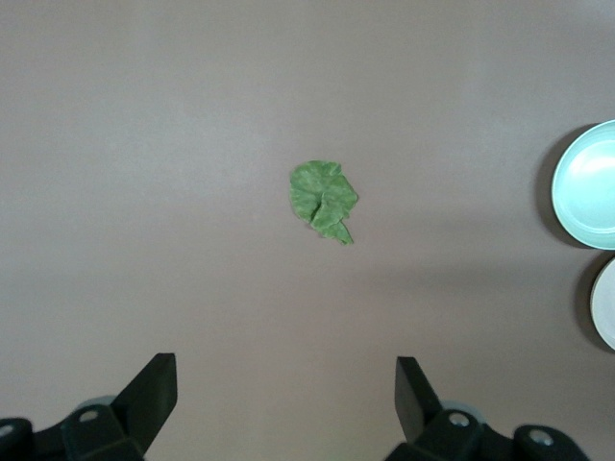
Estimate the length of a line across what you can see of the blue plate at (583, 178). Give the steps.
Real size ≈ 16.4 cm
Opposite edges: (583, 134), (583, 242)
Size in the image = 242 − 134 = 108 px
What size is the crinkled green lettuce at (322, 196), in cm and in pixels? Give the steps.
Real size ≈ 11.4 cm
Opposite edges: (318, 232), (327, 161)
Size in the image = √((327 − 318)² + (232 − 161)²) = 72 px
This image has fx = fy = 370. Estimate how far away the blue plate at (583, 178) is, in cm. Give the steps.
Distance from the camera = focal length × real size / size in the image = 370 × 16.4 / 108 = 56.2 cm
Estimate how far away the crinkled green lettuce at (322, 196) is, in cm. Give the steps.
Distance from the camera = focal length × real size / size in the image = 370 × 11.4 / 72 = 58.6 cm
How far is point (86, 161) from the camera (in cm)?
60.4
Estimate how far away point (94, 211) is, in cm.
61.6
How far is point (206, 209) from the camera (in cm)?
61.0
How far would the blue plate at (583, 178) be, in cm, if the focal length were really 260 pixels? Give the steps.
Distance from the camera = focal length × real size / size in the image = 260 × 16.4 / 108 = 39.5 cm
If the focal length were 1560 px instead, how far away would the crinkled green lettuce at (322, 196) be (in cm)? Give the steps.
Distance from the camera = focal length × real size / size in the image = 1560 × 11.4 / 72 = 247.0 cm
